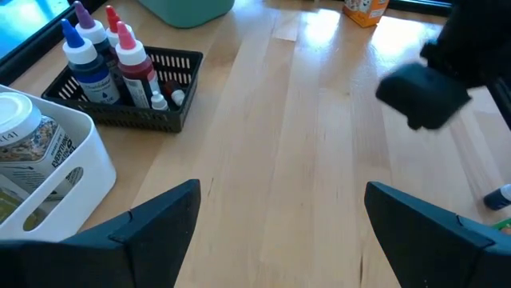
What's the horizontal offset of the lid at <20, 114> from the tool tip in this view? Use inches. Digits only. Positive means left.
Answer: 7.3
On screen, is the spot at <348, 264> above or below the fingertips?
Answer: Below
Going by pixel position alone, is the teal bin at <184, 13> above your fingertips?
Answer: Yes
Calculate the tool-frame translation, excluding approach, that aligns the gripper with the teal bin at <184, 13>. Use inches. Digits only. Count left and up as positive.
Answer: [5.4, 4.7]
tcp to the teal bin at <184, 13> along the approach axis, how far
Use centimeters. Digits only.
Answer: 39.1
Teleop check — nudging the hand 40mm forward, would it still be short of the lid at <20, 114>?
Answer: Yes
